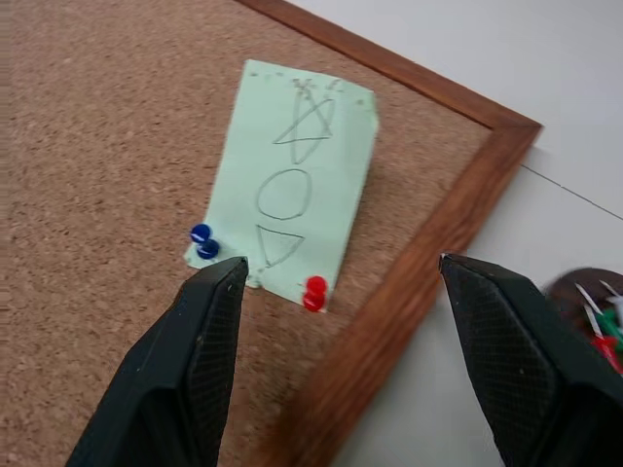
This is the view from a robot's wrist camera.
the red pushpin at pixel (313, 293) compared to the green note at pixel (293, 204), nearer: red pushpin
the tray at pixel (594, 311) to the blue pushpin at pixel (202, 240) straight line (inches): 5.1
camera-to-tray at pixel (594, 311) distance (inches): 5.0
